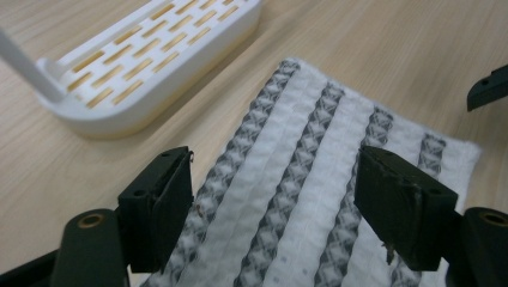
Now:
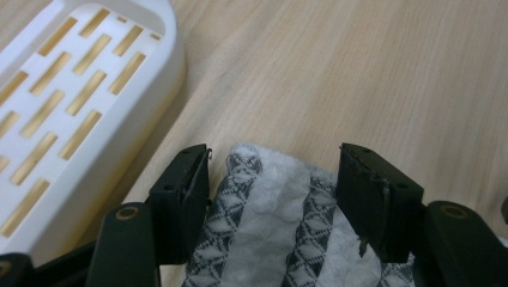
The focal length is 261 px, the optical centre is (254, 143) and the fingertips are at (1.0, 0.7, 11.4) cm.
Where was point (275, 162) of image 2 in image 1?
[309, 70]
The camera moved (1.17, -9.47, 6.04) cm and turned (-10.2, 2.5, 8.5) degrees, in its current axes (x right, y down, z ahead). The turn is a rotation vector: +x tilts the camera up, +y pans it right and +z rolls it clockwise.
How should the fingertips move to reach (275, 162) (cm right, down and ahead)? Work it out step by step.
In image 1: (309, 70)
Lens distortion: small
Corrected for the turn = (309, 70) rotated by (10.2, -2.5, -8.5) degrees = (285, 10)
Shift in y = 10 − 162 = -152 px
Pixels from centre = 10 − 143 = -133 px
Depth = (focal length × move down − pixels from centre × move ahead) ÷ shift = (261 × (-9.47) − (-133) × 6.04) ÷ (-152) = (-2471.67 − (-803.32)) ÷ (-152) = -1668.35 ÷ (-152) = 11.0 cm
Right of the camera = (x − centre x) × depth ÷ focal length = (275 − 254) × 11.0 ÷ 261 = 0.9 cm
Down from the camera = (y − centre y) × depth ÷ focal length = (162 − 143) × 11.0 ÷ 261 = 0.8 cm
Offset = (right, down, depth) − fingertips = (0.9, 0.8, 11.0) − (1.0, 0.7, 11.4) = (-0.1, 0.1, -0.4) cm
Is that point where the fingertips would close? yes
